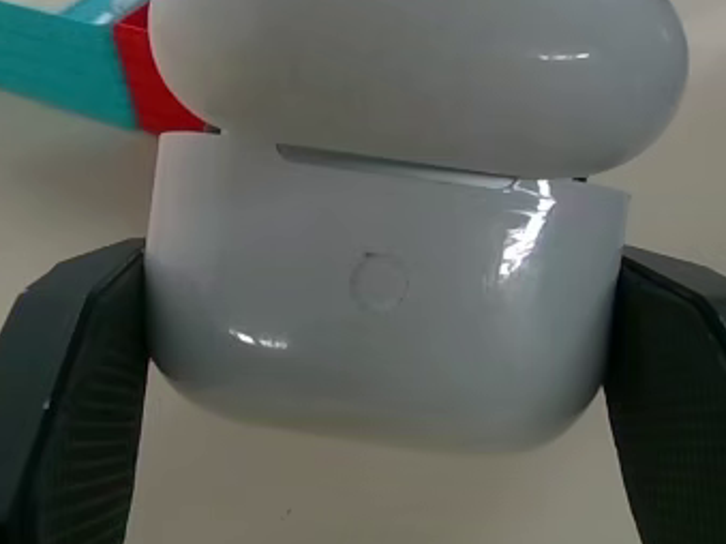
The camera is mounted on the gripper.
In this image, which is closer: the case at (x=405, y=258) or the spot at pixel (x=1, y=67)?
the case at (x=405, y=258)

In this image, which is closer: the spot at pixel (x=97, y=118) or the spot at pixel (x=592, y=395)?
the spot at pixel (x=592, y=395)

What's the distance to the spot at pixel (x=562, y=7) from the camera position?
79 millimeters

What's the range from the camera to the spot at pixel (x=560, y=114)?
80 millimeters

